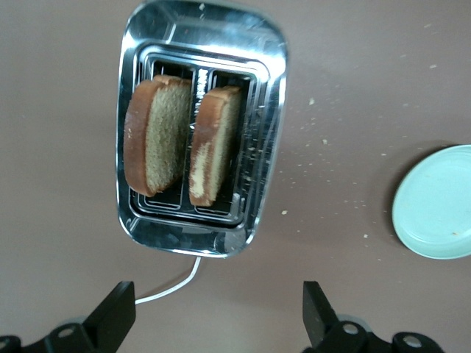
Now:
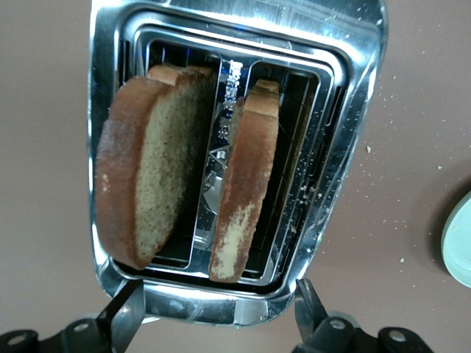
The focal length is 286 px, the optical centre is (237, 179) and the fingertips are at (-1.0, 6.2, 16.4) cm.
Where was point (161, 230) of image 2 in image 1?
[161, 177]
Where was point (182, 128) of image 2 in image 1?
[173, 112]
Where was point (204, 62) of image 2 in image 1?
[187, 77]
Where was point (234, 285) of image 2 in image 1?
[212, 222]
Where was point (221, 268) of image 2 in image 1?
[196, 188]
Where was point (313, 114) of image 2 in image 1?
[249, 99]
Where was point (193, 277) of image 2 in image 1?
[184, 218]
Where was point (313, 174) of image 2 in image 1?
[257, 139]
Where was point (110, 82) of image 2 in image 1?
[131, 86]
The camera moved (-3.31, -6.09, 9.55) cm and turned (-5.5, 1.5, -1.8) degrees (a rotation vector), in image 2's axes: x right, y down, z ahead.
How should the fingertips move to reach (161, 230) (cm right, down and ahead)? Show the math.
Same point in image 1: (161, 177)
Lens distortion: small
Without the rotation = (161, 177) rotated by (5.5, -1.5, 1.8) degrees = (153, 147)
Disparity in y = 147 − 230 = -83 px
Pixels from centre = 147 − 179 = -32 px
Depth = (focal length × move down − pixels from centre × move ahead) ÷ disparity = (286 × (-6.09) − (-32) × 9.55) ÷ (-83) = (-1741.74 − (-305.6)) ÷ (-83) = -1436.14 ÷ (-83) = 17.3 cm
Right of the camera = (x − centre x) × depth ÷ focal length = (161 − 237) × 17.3 ÷ 286 = -4.6 cm
Down from the camera = (y − centre y) × depth ÷ focal length = (230 − 179) × 17.3 ÷ 286 = 3.1 cm
Offset = (right, down, depth) − fingertips = (-4.6, 3.1, 17.3) − (-1.0, 6.2, 16.4) = (-3.6, -3.1, 0.9) cm
Between the fingers? no
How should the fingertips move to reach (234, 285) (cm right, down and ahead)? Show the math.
Same point in image 1: (212, 222)
Lens distortion: small
Without the rotation = (212, 222) rotated by (5.5, -1.5, 1.8) degrees = (204, 193)
Disparity in y = 193 − 285 = -92 px
Pixels from centre = 193 − 179 = 14 px
Depth = (focal length × move down − pixels from centre × move ahead) ÷ disparity = (286 × (-6.09) − 14 × 9.55) ÷ (-92) = (-1741.74 − 133.7) ÷ (-92) = -1875.44 ÷ (-92) = 20.4 cm
Right of the camera = (x − centre x) × depth ÷ focal length = (234 − 237) × 20.4 ÷ 286 = -0.2 cm
Down from the camera = (y − centre y) × depth ÷ focal length = (285 − 179) × 20.4 ÷ 286 = 7.6 cm
Offset = (right, down, depth) − fingertips = (-0.2, 7.6, 20.4) − (-1.0, 6.2, 16.4) = (0.8, 1.4, 4.0) cm
Between the fingers? no
